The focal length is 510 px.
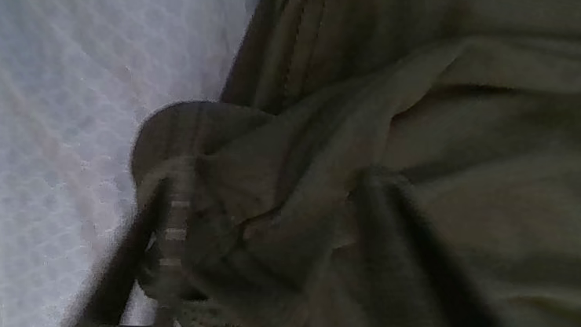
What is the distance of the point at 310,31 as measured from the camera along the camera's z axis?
12.0cm

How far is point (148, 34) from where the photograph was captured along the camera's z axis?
164 mm

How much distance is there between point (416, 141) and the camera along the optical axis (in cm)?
12.3

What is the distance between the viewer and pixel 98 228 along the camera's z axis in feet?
0.58

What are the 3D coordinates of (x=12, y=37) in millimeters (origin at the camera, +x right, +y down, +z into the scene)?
(-102, -47, 180)

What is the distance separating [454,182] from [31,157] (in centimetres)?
14.6

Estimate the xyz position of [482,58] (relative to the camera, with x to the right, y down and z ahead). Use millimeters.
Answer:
(43, -23, 122)

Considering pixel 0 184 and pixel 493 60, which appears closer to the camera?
pixel 493 60

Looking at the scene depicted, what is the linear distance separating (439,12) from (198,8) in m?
0.07

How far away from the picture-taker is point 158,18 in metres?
0.16

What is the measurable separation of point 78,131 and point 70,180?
0.02 m

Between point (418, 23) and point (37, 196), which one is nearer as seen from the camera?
point (418, 23)

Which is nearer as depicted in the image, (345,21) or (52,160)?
(345,21)

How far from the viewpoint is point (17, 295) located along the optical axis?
0.632 feet

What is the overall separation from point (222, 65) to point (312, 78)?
0.05m

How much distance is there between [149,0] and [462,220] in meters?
0.12

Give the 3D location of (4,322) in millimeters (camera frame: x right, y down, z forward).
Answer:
(-120, 67, 198)

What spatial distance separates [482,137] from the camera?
0.420ft

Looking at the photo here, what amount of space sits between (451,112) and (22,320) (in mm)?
180

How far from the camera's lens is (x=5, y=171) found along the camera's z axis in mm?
183

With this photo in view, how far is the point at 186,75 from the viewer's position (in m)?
0.16
